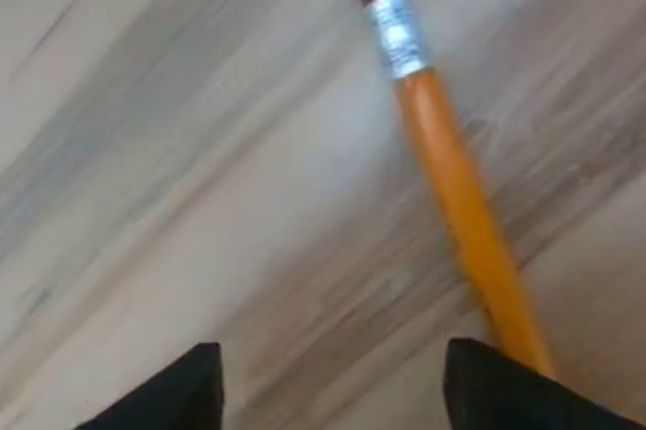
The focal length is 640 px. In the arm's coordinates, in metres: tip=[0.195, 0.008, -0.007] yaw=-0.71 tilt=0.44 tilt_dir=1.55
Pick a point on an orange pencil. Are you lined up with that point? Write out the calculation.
Orange pencil: pixel (486, 262)
Going straight down, the gripper lands at: (351, 363)
Gap right in the picture ≈ 0.023 m
Gap up in the picture ≈ 0.019 m
Picture right, in the arm's axes = (cos(yaw), sin(yaw)) = (cos(-0.71), sin(-0.71)) = (0.758, -0.652)
Picture up, in the arm's axes = (-sin(yaw), cos(yaw)) = (0.652, 0.758)
Move = gap right * picture right + gap up * picture up = 0.023 * (0.758, -0.652) + 0.019 * (0.652, 0.758) = (0.030, -0.001) m
Goal = tip + move = (0.195, 0.008) + (0.030, -0.001) = (0.225, 0.007) m
Distance to move = sqrt(0.030^2 + (-0.001)^2) = 0.030 m
Lined up (within 0.02 m)? 0.030 >= 0.02, so no
